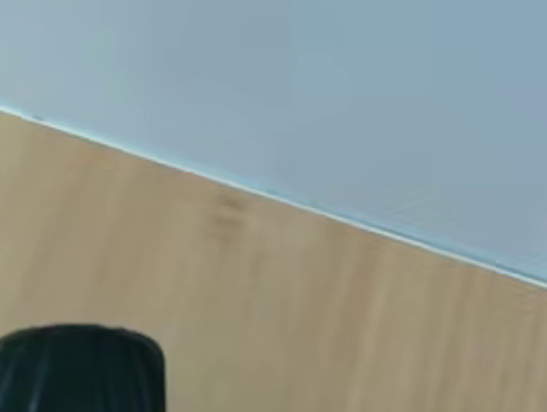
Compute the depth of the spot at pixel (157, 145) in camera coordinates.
I'd estimate 26.0 cm.
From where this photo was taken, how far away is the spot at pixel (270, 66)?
21.1 cm or so.
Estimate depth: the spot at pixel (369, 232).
25.6 cm or so.
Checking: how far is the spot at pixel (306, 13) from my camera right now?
Depth: 19.2 cm.
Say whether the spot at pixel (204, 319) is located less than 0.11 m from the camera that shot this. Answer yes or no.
No
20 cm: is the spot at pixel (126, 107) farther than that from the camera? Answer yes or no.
Yes
